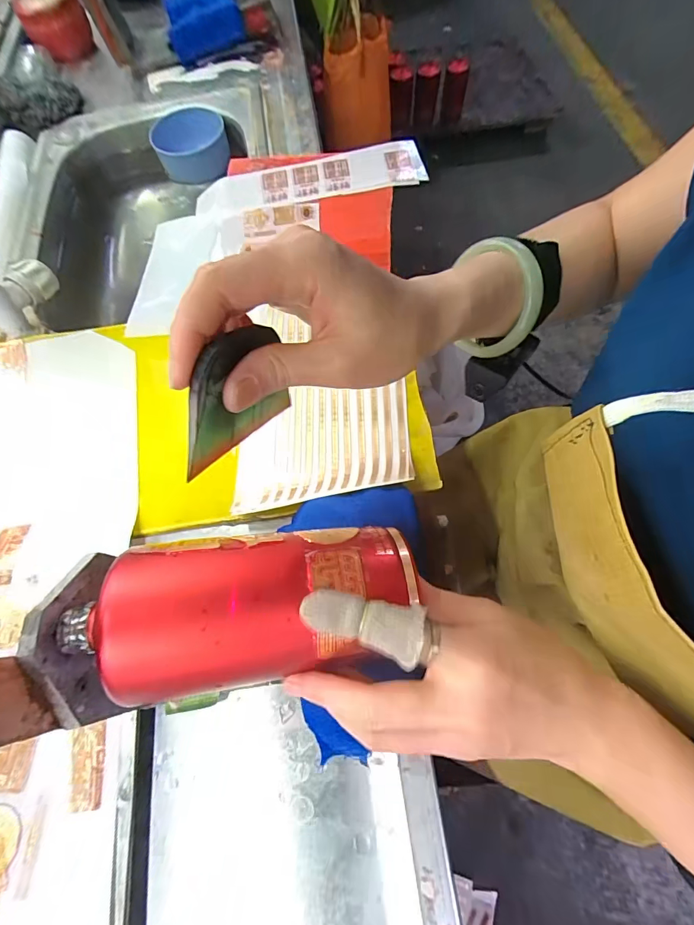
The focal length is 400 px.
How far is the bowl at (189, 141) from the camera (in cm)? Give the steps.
Endpoints: (149, 142), (229, 142)
True span ≈ 12.3 cm
Span in pixels = 229 − 149 = 80 px
Distance from the camera = focal length × true span / span in pixels = 400 × 12.3 / 80 = 61.5 cm
